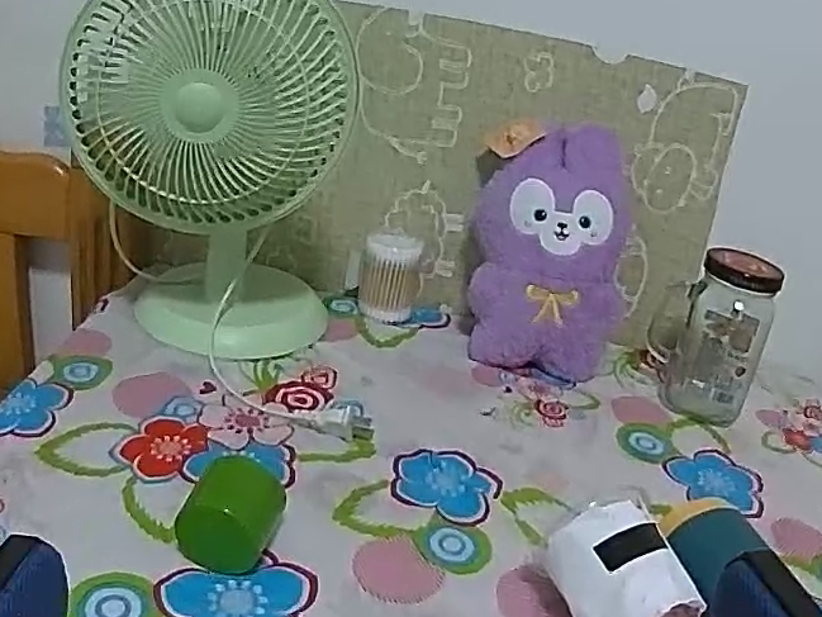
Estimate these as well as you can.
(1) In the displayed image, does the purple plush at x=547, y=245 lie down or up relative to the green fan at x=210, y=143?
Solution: down
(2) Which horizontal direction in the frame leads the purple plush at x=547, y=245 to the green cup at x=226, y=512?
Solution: left
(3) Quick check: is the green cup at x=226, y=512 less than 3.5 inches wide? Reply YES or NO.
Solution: YES
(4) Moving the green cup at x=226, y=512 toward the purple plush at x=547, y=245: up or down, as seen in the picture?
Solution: up
